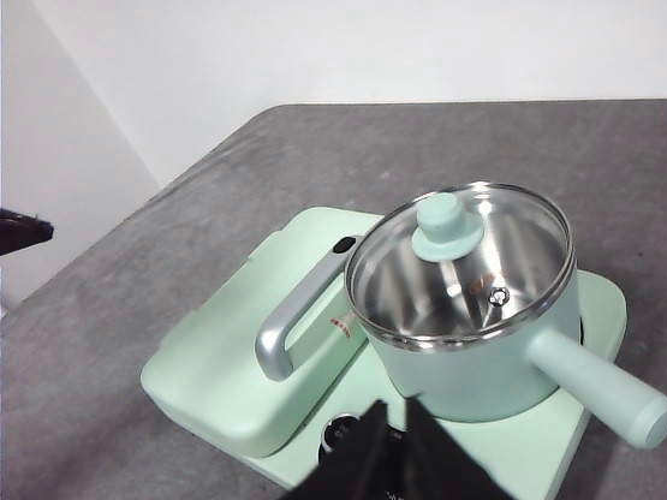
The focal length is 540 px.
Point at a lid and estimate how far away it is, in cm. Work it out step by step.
Location: (456, 259)
Edge pixels: (347, 292), (571, 240)
Size in the image = sqrt((571 - 347)**2 + (292 - 240)**2) = 230 px
Actual size ~ 15.0 cm
Depth = focal length * actual size / size in the image = 540 * 15.0 / 230 = 35.2 cm
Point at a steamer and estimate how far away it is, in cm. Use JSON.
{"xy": [481, 361], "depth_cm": 32.7}
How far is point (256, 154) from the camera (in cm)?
93.5
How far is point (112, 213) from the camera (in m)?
1.430
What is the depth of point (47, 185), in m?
1.298
